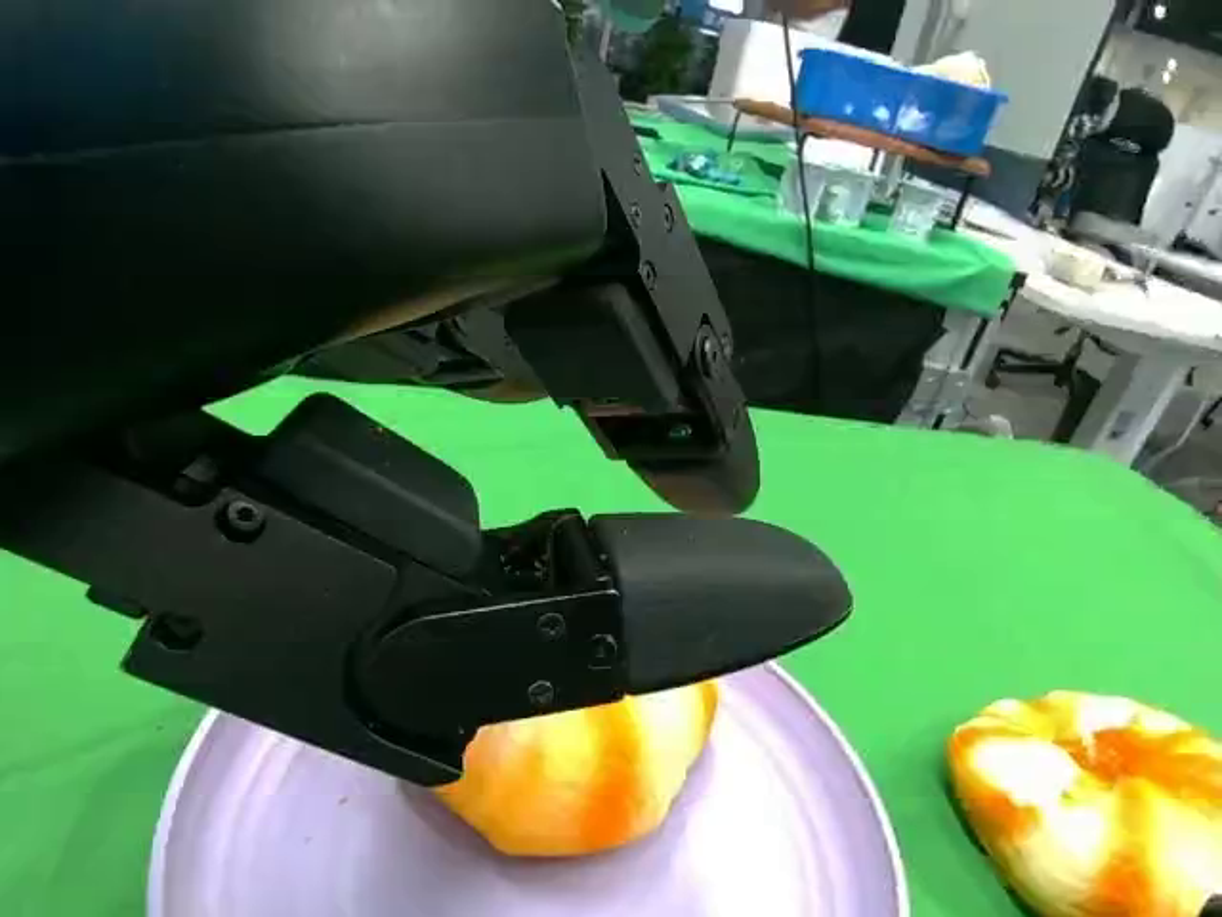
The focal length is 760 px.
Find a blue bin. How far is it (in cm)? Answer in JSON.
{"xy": [898, 98], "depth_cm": 85.8}
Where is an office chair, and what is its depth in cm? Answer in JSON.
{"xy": [1033, 360], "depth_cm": 304.1}
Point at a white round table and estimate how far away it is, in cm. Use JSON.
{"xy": [1127, 316], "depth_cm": 93.8}
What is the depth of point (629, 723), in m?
0.208
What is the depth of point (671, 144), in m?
1.040
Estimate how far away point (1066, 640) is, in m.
0.365
